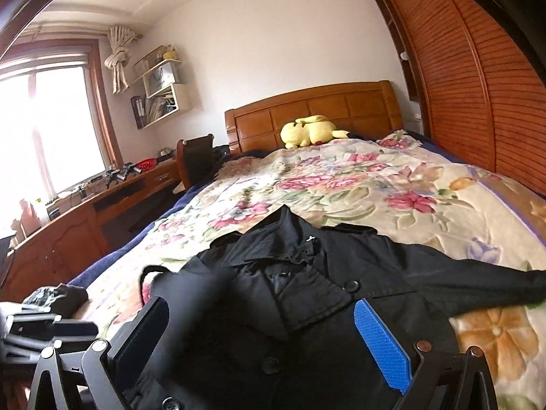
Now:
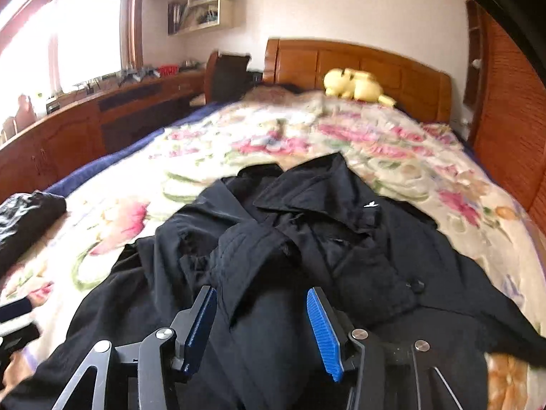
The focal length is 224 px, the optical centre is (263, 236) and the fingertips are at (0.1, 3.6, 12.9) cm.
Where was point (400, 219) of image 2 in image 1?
[336, 240]
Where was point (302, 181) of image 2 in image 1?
[256, 238]
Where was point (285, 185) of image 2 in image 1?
[243, 245]
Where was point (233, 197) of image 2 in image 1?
[203, 265]
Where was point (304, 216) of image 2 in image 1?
[257, 264]
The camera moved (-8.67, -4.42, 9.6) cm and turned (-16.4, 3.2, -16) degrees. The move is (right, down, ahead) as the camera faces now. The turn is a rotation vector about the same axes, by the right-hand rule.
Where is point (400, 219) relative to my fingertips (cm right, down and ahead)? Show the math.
In image 1: (336, 240)
Lens distortion: too large to triangulate
Estimated depth ≈ 28.4 cm
Right of the camera ≈ 20.2 cm
Down from the camera ≈ -2.5 cm
From the fingertips = (right, down, depth) - fingertips = (20.2, -2.5, 28.4) - (0.1, 3.6, 12.9) = (20.1, -6.1, 15.5) cm
Would the fingertips close on that exact spot? no
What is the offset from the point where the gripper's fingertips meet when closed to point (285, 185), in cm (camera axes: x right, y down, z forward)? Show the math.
In image 1: (243, 245)
Lens distortion: small
Corrected for the turn = (243, 245) rotated by (16.4, -3.2, 16) degrees = (237, 172)
Shift in x = 237 - 285 = -48 px
Pixels from centre = 237 - 263 = -26 px
Depth = (focal length · move right - pixels from centre · move ahead) / shift = (224 · (-8.67) - (-26) · 9.6) / (-48) = (-1942.08 - (-249.6)) / (-48) = -1692.48 / (-48) = 35.3 cm
Right of the camera ≈ 3.5 cm
Down from the camera ≈ -8.3 cm
From the fingertips = (right, down, depth) - fingertips = (3.5, -8.3, 35.3) - (0.1, 3.6, 12.9) = (3.4, -11.9, 22.4) cm
Would the fingertips close on that exact spot? no
